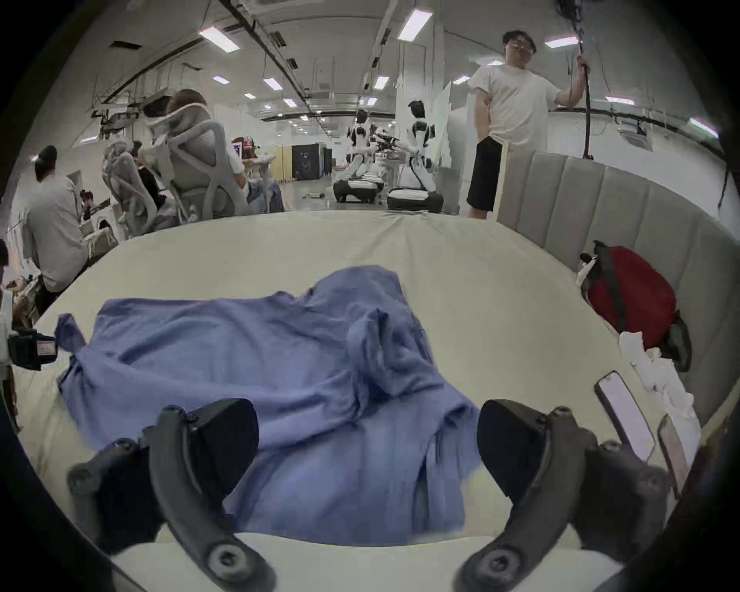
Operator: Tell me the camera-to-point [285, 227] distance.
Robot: 0.627 m, roughly.
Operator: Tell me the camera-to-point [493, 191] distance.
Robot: 1.041 m, roughly.
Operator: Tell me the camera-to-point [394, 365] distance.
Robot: 0.196 m, roughly.
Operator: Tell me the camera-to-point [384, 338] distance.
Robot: 0.209 m, roughly.
